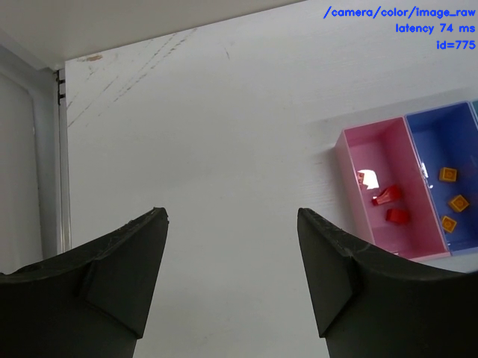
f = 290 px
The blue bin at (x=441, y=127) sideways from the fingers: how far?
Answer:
28.1 cm to the right
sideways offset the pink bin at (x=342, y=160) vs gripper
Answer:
14.4 cm to the right
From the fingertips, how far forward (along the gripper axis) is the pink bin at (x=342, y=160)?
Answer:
19.1 cm
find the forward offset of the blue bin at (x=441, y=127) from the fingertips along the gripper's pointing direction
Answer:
22.7 cm
